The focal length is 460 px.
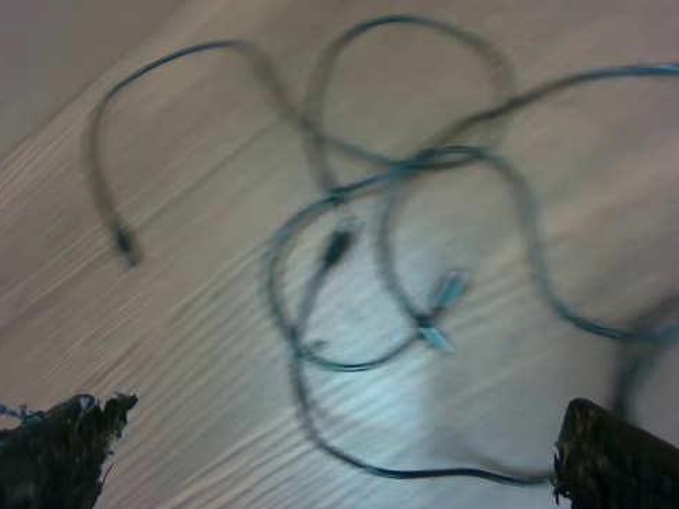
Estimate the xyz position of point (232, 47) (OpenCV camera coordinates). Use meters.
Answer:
(-0.098, -0.191, 0.420)

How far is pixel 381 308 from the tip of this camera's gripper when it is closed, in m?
0.246

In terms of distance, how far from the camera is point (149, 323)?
39.0 cm

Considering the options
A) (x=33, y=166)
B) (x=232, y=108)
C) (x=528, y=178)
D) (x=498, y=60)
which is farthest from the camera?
(x=33, y=166)

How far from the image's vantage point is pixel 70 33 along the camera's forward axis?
1.335 feet

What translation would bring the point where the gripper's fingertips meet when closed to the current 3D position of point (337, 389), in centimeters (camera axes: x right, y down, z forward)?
(-0.1, 6.5, 24.2)

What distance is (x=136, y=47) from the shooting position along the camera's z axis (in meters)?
0.451

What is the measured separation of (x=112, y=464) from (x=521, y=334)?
0.337 m

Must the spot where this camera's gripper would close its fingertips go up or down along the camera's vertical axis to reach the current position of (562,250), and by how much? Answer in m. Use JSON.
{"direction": "up", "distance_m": 0.037}

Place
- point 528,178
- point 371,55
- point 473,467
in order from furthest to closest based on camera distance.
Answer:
1. point 371,55
2. point 528,178
3. point 473,467

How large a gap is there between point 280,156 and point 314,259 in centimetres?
9.5

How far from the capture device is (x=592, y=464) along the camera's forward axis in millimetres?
85

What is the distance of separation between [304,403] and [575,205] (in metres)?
0.240

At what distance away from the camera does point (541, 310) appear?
311 mm

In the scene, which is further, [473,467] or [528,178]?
[528,178]

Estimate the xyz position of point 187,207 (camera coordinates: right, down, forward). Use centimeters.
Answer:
(-13.3, -4.2, 40.1)

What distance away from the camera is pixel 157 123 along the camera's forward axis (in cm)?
42.7

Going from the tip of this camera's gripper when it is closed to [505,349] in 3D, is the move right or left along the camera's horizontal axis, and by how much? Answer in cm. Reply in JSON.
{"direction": "right", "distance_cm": 11.3}

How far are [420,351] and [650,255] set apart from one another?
0.164m

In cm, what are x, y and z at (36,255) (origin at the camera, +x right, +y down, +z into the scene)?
(-29.0, 0.1, 43.6)

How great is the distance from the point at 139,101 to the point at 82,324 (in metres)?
0.215

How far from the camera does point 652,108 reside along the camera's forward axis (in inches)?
12.41

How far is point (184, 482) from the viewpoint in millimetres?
355

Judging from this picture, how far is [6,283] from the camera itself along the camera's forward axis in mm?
439

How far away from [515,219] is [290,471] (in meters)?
0.244

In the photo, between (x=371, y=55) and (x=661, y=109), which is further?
(x=371, y=55)

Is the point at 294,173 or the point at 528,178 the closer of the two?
the point at 528,178
